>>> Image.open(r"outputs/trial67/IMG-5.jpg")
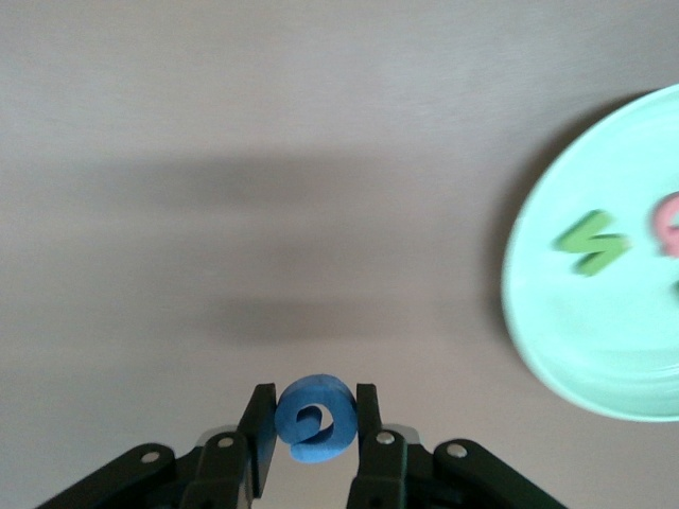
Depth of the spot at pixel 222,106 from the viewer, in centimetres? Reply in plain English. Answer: The camera is 23.5 centimetres from the spot at pixel 222,106.
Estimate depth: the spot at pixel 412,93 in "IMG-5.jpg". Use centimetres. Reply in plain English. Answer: It's 22.8 centimetres away.
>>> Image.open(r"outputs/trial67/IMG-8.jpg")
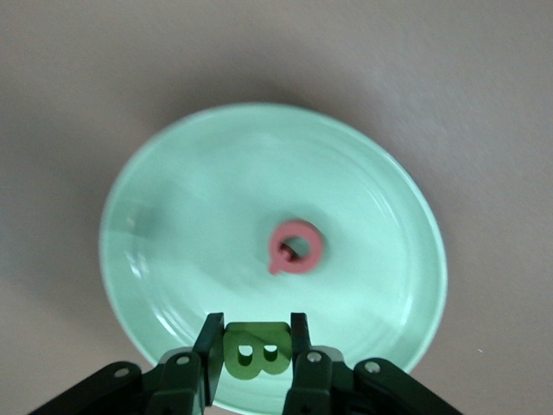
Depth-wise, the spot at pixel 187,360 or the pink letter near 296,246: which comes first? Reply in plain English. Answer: Pretty sure it's the spot at pixel 187,360.
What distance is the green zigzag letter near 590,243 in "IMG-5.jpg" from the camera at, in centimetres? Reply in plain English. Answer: Approximately 23.7 centimetres.
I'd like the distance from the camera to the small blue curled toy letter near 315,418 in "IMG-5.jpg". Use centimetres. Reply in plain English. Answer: It's about 15.0 centimetres away.
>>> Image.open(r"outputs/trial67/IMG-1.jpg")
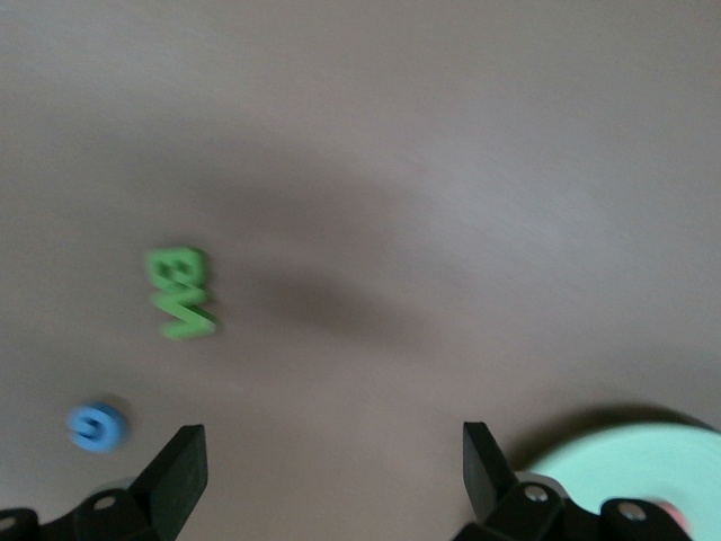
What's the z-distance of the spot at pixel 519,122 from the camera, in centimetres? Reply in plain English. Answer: That's 24.5 centimetres.
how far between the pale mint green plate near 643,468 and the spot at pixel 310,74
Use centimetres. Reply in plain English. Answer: Just about 31.5 centimetres.
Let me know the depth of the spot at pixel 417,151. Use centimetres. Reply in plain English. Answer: Close to 25.2 centimetres.
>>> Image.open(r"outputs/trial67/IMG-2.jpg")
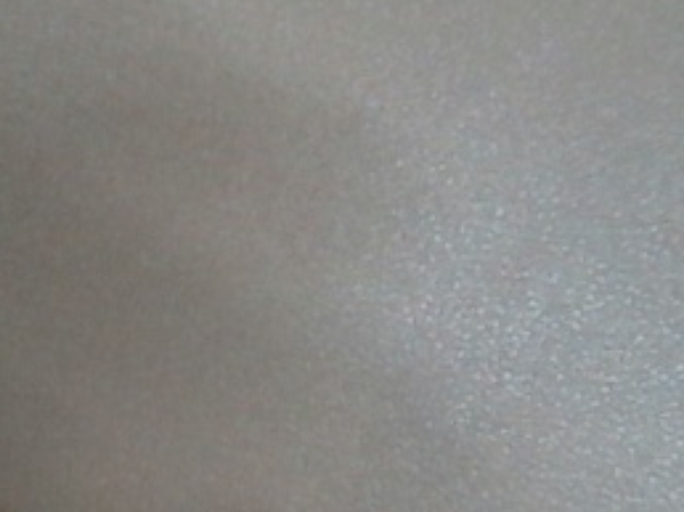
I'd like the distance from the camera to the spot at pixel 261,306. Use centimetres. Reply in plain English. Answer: About 14.5 centimetres.
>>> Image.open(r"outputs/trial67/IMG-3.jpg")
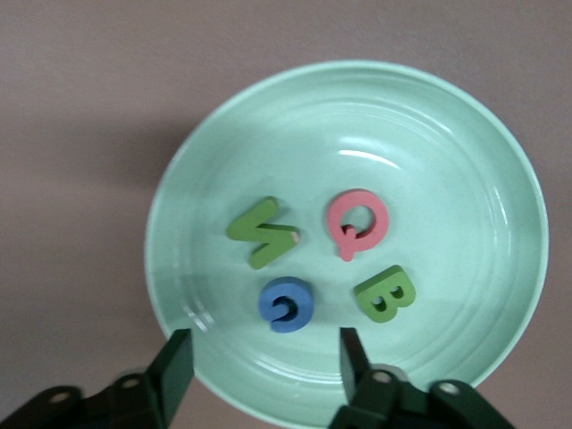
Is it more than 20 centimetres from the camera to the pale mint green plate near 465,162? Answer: no
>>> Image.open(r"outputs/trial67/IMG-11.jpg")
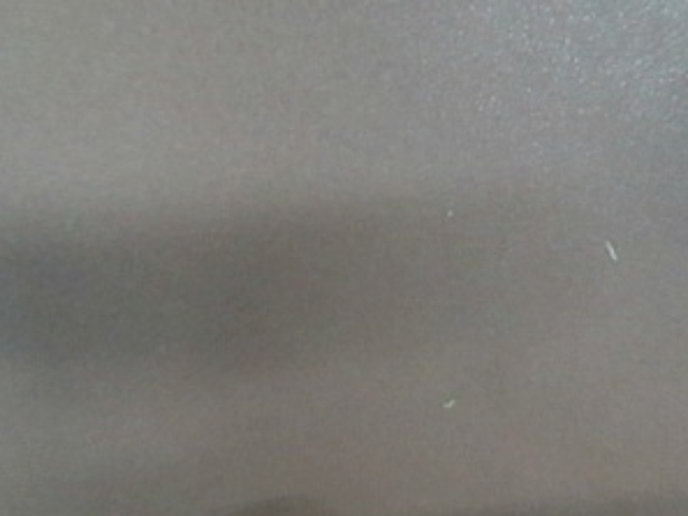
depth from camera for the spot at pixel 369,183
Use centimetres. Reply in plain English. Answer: 16.9 centimetres from the camera.
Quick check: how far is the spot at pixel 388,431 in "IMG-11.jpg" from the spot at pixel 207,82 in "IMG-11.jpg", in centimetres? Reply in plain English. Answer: About 7.5 centimetres, straight-line.
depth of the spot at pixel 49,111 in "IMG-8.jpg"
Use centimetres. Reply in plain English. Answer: 20.5 centimetres or so.
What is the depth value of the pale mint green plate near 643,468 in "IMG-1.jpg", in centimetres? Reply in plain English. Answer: 27.2 centimetres, roughly.
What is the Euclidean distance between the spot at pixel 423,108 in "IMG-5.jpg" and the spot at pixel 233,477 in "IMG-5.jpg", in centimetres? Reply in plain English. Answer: My estimate is 20.4 centimetres.
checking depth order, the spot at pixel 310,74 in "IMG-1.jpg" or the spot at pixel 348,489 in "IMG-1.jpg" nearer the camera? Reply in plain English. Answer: The nearer one is the spot at pixel 310,74 in "IMG-1.jpg".
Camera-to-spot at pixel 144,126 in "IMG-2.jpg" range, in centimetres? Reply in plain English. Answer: Around 14.2 centimetres.
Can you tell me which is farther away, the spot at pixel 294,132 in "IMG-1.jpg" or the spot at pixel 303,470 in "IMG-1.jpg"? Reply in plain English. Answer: Farther: the spot at pixel 303,470 in "IMG-1.jpg"
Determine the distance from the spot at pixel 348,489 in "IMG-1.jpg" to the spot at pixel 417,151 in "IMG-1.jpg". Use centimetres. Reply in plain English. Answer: 22.4 centimetres or so.
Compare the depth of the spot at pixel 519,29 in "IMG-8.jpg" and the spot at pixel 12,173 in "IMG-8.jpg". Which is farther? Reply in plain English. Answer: I think the spot at pixel 12,173 in "IMG-8.jpg".
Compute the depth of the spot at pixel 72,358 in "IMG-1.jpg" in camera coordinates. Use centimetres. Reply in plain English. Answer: Looks like 28.8 centimetres.
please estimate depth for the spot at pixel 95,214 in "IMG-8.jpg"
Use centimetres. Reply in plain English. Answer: Roughly 22.2 centimetres.
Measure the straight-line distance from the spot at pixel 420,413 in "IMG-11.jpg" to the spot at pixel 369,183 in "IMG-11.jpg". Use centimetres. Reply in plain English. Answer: That's roughly 4.6 centimetres.
